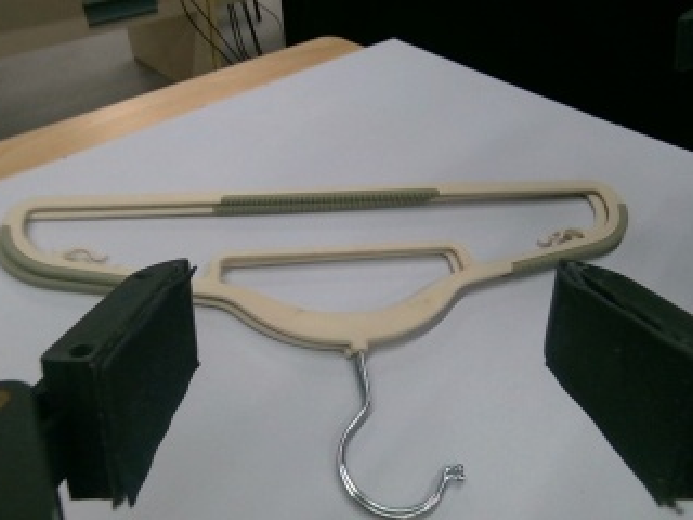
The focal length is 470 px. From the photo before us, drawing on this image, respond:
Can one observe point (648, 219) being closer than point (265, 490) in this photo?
No

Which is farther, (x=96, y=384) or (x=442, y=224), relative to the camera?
(x=442, y=224)

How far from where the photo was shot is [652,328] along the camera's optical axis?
7.4 centimetres

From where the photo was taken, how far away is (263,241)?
0.298m

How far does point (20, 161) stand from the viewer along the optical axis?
37.3 centimetres

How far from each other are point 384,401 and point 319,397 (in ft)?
0.102

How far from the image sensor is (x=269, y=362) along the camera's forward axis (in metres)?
0.234

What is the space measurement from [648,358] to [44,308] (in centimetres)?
27.2

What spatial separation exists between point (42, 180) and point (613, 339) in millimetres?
364

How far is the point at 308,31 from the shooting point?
1354 millimetres

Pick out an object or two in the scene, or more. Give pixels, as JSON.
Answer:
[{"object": "hanger", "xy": [330, 319]}]

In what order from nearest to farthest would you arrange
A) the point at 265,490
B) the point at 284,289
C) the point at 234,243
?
the point at 265,490
the point at 284,289
the point at 234,243

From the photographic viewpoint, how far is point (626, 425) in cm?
7.9

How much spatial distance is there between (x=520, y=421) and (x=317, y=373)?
3.88 inches

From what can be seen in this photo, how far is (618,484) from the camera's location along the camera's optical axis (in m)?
0.206

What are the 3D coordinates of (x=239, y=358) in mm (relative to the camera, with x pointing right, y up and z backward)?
(-54, -50, -235)

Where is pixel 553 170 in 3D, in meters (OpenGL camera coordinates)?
(0.163, 0.071, -0.380)

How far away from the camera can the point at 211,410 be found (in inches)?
8.42
